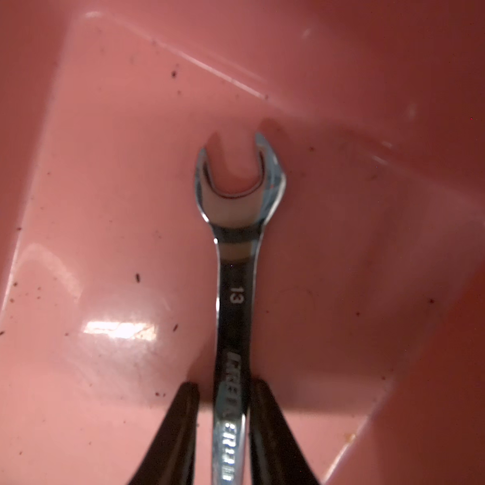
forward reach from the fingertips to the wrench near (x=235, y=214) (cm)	1.0
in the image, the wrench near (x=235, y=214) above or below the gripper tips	above
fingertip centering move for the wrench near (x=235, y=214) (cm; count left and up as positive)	-0.5, 6.0
